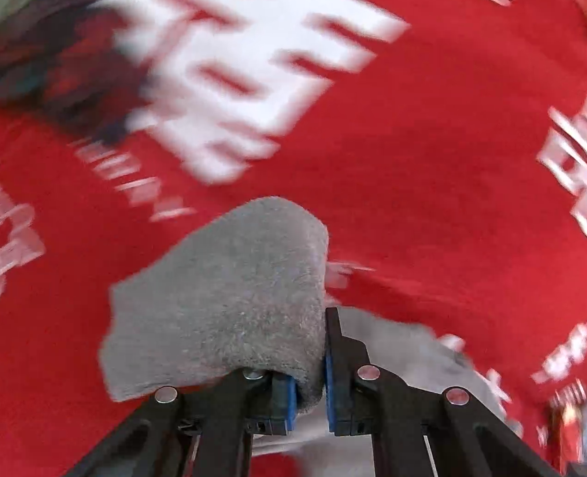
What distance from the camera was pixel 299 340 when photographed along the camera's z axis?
0.297 feet

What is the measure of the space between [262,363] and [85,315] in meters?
0.172

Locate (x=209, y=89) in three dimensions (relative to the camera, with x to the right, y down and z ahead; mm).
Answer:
(-90, -155, 261)

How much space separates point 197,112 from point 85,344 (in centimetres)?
24.6

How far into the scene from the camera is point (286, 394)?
0.074m

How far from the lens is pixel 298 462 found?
0.574ft

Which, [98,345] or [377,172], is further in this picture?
[377,172]

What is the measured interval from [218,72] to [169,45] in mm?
72

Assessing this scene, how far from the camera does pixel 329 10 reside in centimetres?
20.1

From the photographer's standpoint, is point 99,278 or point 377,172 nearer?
point 99,278

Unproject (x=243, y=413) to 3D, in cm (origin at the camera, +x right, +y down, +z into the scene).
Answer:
(-1.4, 4.5, 6.3)

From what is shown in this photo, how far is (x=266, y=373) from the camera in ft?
0.267

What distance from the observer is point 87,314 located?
169 millimetres

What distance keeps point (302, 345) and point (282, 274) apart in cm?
3.1

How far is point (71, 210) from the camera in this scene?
0.635 ft

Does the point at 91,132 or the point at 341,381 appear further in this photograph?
the point at 91,132

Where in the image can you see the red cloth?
[449, 158]

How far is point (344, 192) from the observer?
0.886ft
